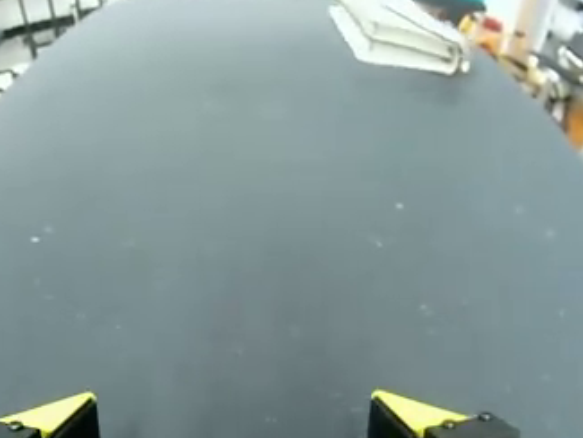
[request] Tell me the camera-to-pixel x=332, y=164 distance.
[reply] around 26.9 cm
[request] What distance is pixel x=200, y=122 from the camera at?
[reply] around 28.8 cm
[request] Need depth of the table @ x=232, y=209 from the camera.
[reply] around 22.6 cm
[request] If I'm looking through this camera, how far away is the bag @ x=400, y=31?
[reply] around 42.6 cm
